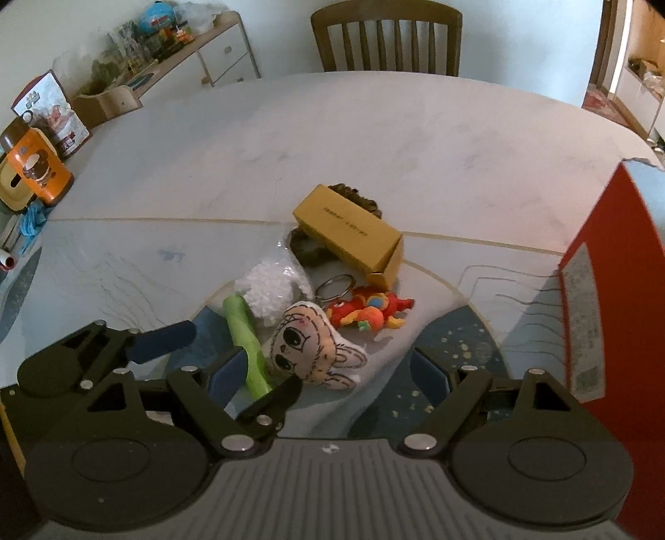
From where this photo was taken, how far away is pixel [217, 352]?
As far as I can tell, pixel [217, 352] is 0.200 m from the camera.
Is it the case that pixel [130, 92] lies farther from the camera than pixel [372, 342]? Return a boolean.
true
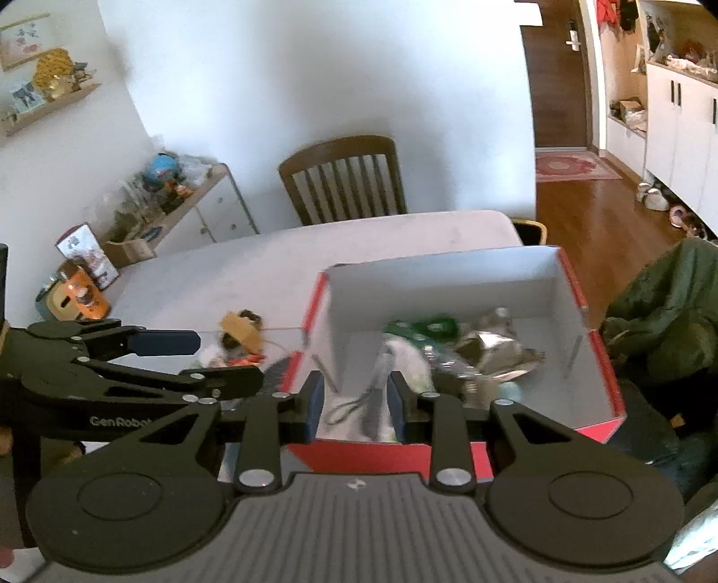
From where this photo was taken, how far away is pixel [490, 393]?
As far as I can tell, pixel [490, 393] is 0.290 m from the camera.
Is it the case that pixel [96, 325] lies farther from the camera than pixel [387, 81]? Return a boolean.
false
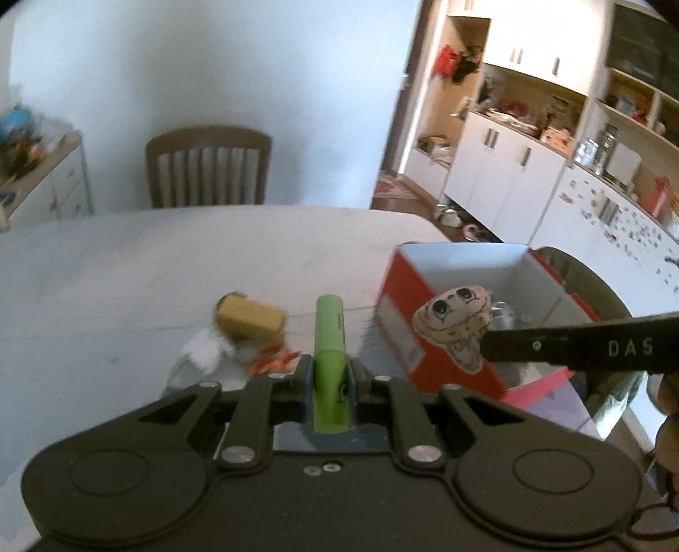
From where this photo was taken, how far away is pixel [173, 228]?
As far as I can tell, pixel [173, 228] is 0.456 m from the camera.
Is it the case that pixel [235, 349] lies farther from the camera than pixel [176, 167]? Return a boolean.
false
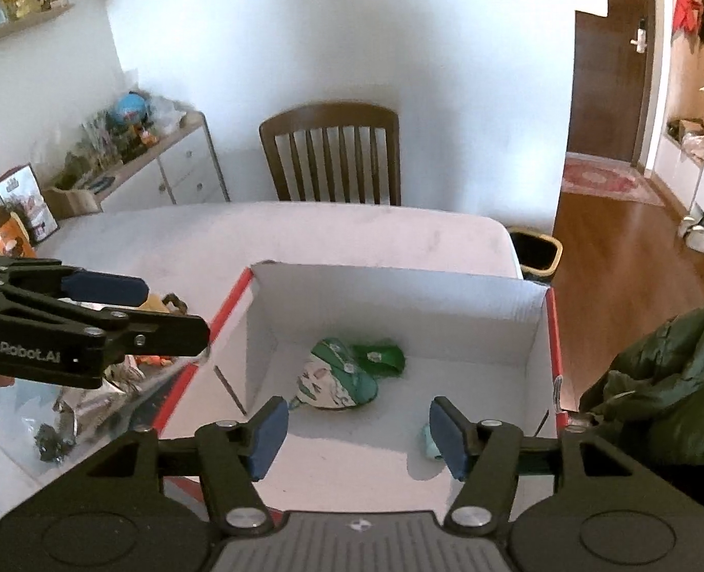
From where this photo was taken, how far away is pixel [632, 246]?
As far as I can tell, pixel [632, 246] is 1.574 m from the camera.
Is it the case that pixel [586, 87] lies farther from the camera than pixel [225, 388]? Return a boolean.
true
